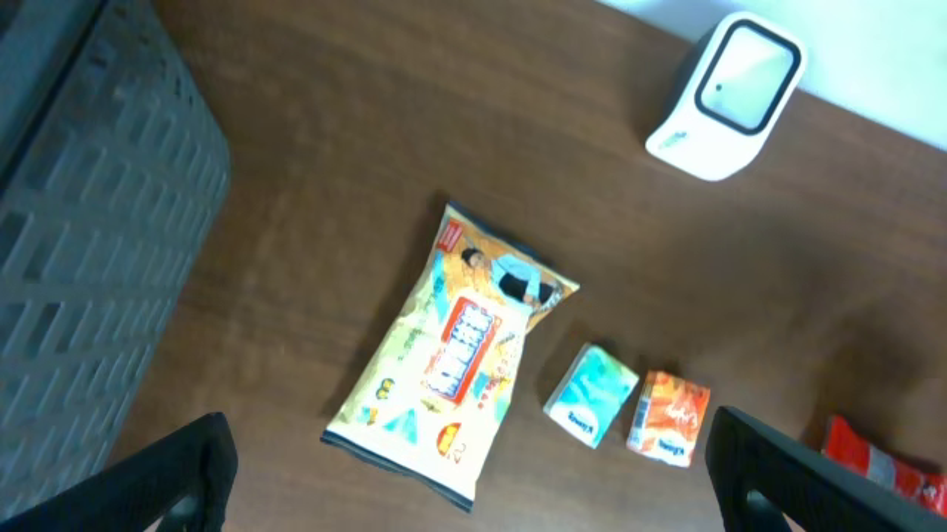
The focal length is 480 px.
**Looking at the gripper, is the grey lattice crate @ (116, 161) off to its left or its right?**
left

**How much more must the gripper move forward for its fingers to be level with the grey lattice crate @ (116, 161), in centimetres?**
15.5 cm

